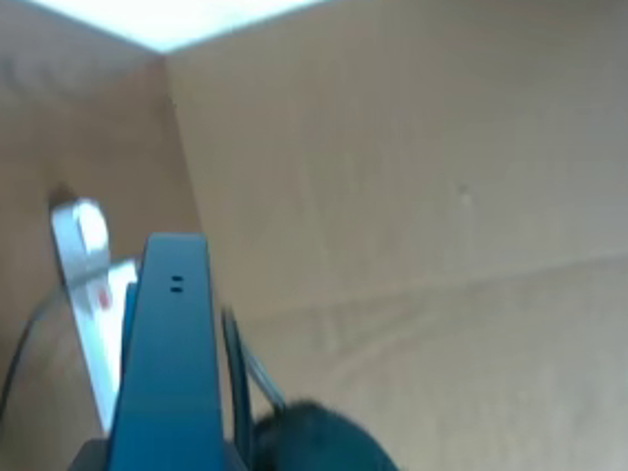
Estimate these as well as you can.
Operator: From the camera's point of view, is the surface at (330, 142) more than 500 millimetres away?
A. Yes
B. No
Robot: A. Yes
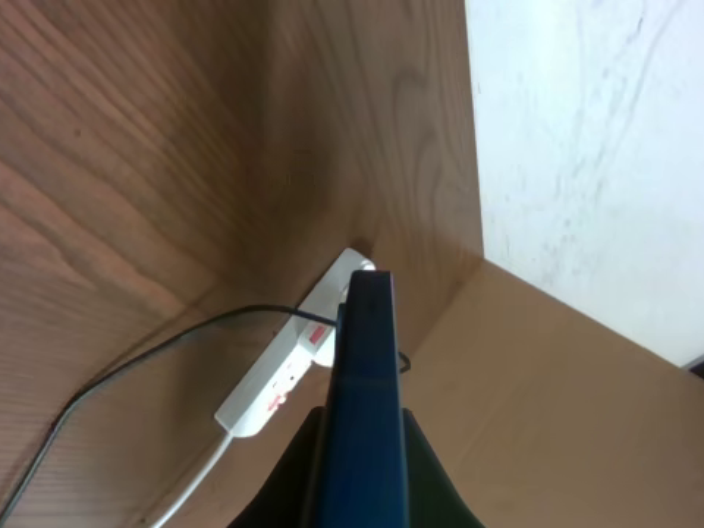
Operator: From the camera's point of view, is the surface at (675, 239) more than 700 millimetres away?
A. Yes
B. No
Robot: B. No
